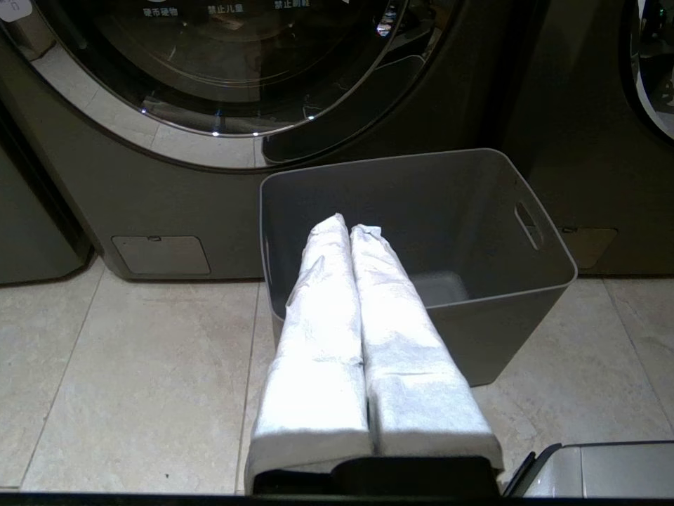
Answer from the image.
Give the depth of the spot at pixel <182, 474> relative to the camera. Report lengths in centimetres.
69.0 centimetres

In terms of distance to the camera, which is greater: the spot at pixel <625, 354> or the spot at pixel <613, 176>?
the spot at pixel <625, 354>

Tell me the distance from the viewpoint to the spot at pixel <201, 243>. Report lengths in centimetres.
81.7 centimetres

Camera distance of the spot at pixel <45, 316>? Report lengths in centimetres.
87.6 centimetres

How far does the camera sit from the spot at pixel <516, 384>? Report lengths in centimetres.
78.8 centimetres

